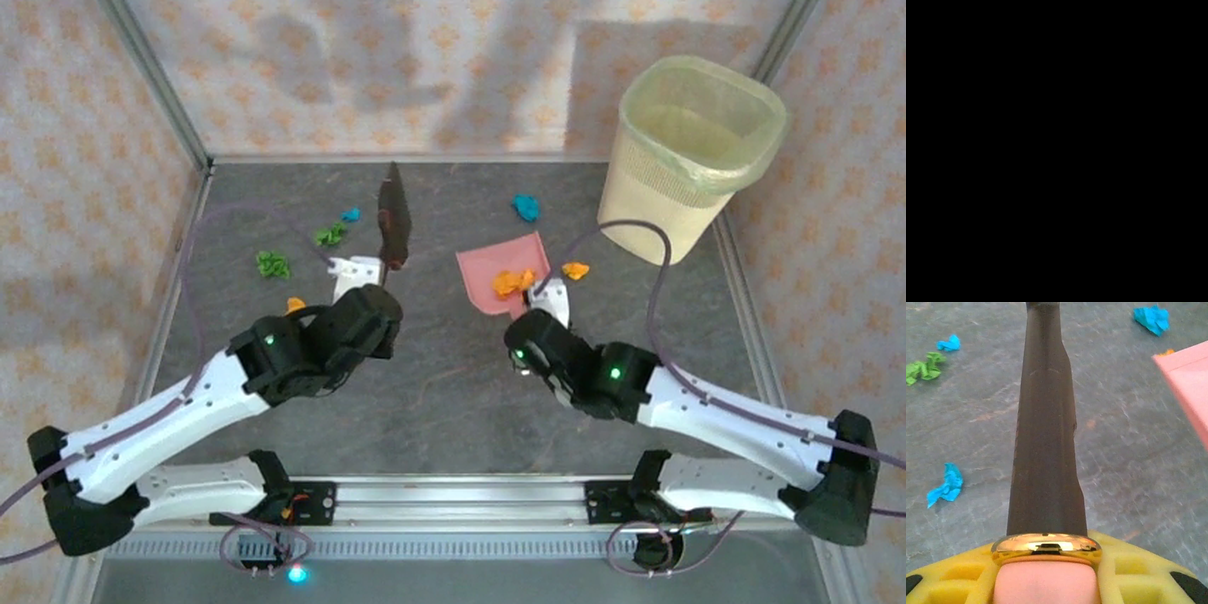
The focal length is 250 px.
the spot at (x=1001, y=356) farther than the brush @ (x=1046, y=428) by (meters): 0.35
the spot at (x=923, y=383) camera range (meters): 0.39
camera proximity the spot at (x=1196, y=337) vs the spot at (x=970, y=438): spot at (x=970, y=438)
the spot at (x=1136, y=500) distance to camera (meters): 0.35
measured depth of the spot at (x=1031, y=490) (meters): 0.07
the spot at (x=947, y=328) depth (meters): 0.44
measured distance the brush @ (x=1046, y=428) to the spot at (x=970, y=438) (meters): 0.31
